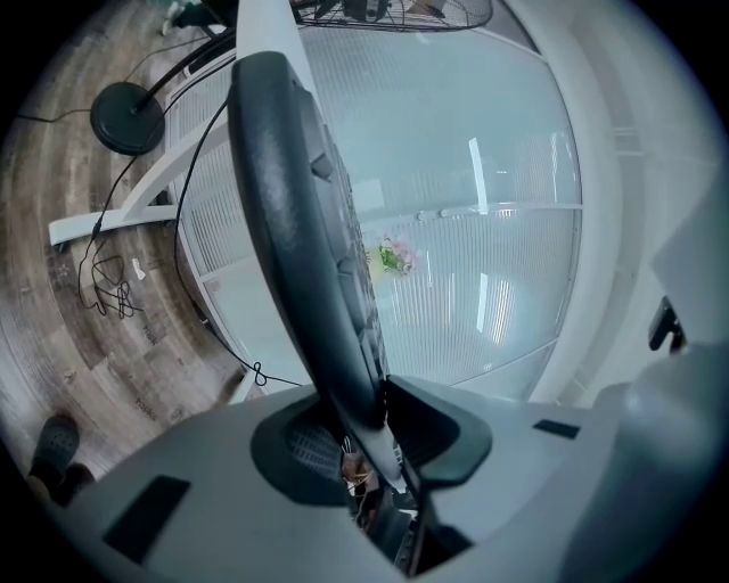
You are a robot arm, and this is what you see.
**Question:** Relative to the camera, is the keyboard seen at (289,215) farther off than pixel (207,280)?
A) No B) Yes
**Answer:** A

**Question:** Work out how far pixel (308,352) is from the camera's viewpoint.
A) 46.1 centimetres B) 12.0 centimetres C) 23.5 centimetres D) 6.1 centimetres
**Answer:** D

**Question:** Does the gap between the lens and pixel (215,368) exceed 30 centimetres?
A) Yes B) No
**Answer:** A

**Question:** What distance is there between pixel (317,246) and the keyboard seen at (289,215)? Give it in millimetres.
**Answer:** 13 millimetres

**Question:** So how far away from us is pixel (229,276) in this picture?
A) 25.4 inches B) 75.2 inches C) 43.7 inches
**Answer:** A

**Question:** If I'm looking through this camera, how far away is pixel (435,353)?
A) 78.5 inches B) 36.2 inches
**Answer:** B

